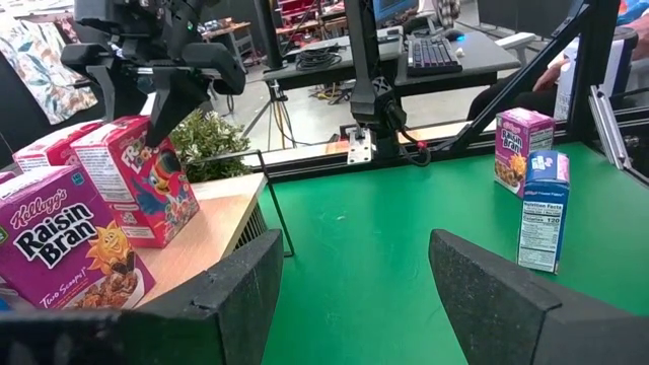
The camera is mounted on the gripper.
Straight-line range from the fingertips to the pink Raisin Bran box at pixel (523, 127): 17.7 inches.
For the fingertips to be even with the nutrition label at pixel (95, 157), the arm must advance 7.2 inches.
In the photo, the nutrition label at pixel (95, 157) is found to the left of the gripper.
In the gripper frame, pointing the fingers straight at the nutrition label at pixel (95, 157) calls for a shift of 8.5 inches to the left and 0.8 inches down.
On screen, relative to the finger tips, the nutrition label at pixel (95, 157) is higher.
